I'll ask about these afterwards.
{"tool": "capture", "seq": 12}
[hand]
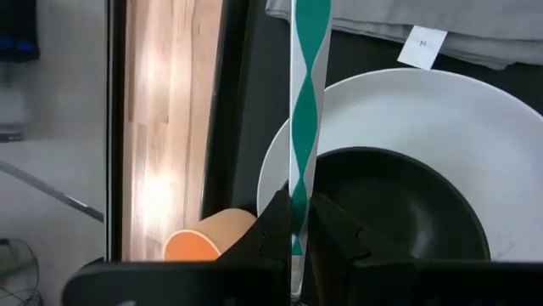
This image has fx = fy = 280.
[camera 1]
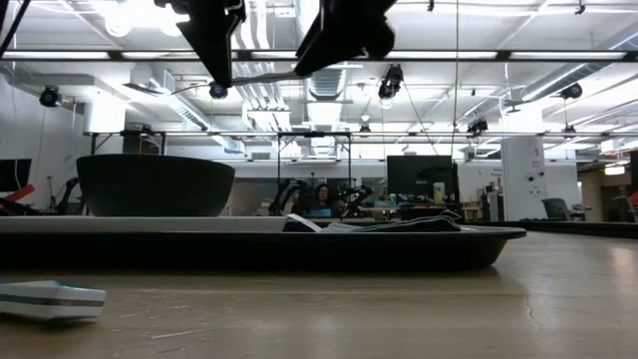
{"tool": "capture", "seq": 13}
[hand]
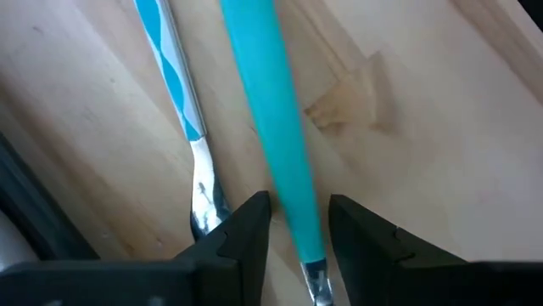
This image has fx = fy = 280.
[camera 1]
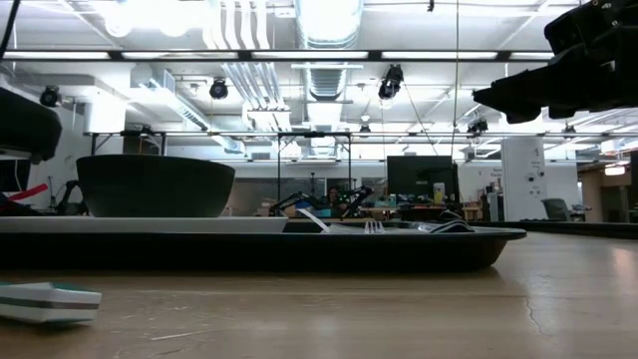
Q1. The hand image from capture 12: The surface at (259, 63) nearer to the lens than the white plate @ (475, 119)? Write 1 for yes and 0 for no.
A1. 0

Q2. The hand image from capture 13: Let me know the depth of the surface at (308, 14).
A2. about 117mm

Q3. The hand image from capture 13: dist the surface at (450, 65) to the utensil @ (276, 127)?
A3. about 87mm

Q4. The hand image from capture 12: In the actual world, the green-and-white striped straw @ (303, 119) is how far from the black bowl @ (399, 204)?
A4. about 192mm

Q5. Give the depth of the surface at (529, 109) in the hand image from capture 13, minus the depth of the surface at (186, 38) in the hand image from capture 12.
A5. -229mm

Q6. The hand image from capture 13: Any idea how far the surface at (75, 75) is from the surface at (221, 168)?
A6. about 73mm

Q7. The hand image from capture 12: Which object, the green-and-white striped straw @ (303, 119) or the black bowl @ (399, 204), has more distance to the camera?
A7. the black bowl

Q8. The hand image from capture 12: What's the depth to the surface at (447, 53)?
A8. about 224mm

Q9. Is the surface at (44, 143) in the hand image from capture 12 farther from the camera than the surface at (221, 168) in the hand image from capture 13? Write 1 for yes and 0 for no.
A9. 1

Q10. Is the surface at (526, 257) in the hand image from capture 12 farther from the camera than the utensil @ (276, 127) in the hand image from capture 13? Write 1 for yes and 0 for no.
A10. 1

